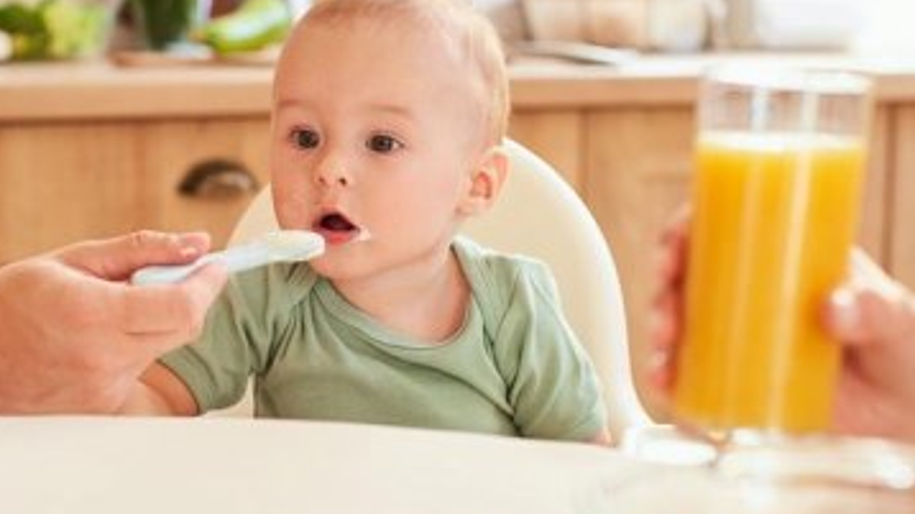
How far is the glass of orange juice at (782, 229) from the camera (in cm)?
107.4
